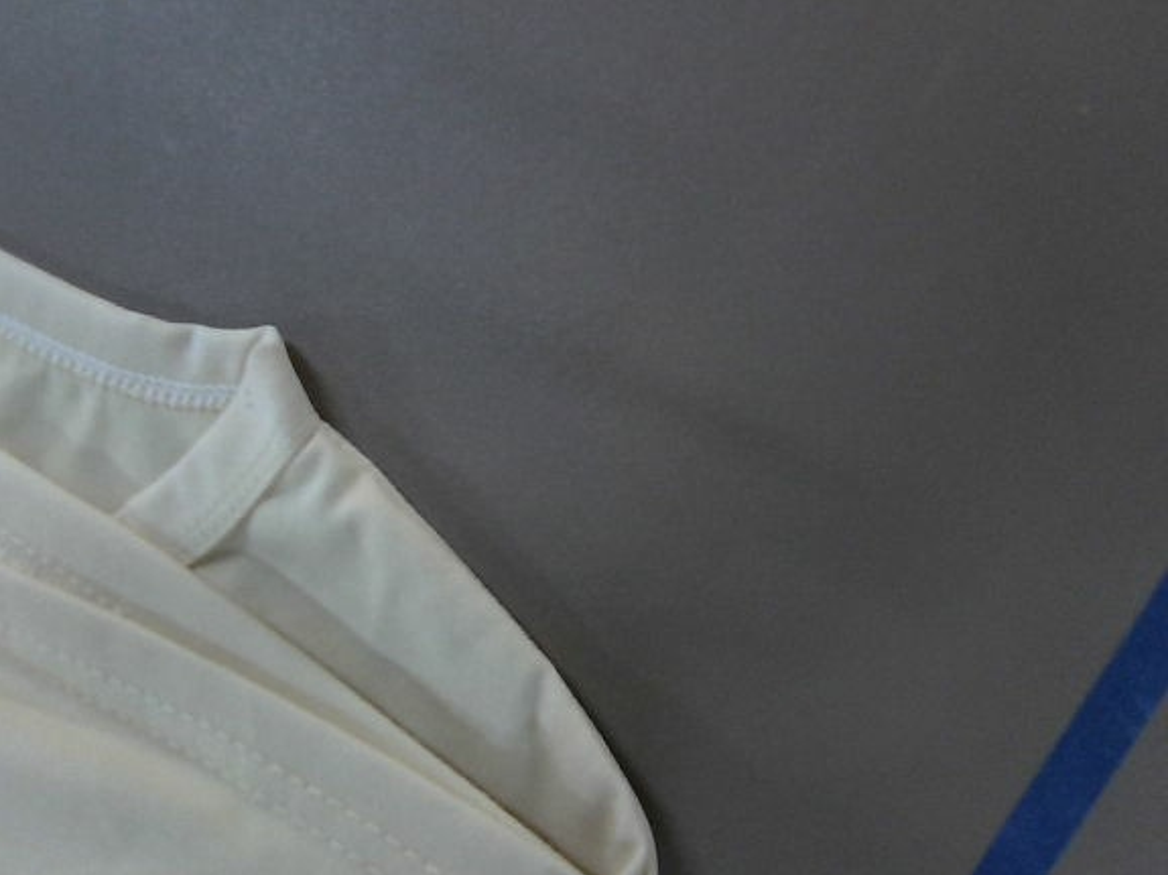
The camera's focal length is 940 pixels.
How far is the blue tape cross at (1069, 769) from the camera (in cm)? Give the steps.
Real size ≈ 1.1 cm
Endpoints: (1048, 756), (1102, 791)
Size in pixels = √((1102 - 1048)² + (791 - 756)²) = 64 px
Distance from the camera = focal length × real size / size in pixels = 940 × 1.1 / 64 = 16.2 cm
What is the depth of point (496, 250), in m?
0.182
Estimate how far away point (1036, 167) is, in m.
0.167
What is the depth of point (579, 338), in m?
0.178
